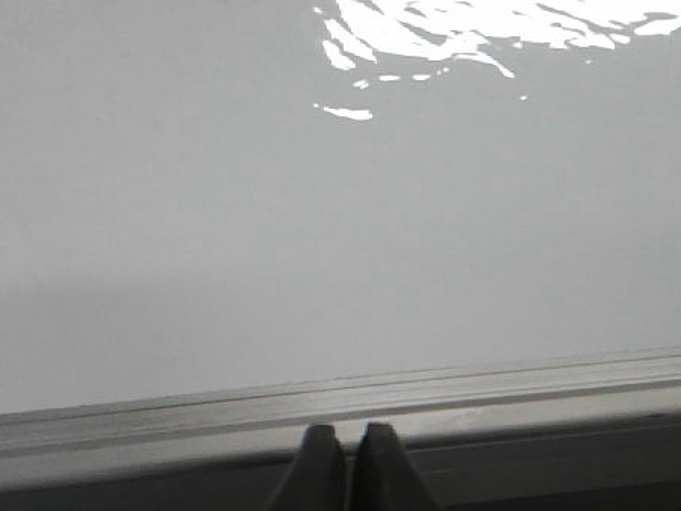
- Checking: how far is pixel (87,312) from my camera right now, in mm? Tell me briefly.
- Depth: 190 mm.
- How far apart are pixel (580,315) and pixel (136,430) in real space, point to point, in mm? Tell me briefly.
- ~118 mm
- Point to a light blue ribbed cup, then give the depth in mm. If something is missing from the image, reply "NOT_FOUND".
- NOT_FOUND
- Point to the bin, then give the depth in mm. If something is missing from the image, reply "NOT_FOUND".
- NOT_FOUND
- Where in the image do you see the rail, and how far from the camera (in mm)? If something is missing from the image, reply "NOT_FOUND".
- (348,410), 189 mm
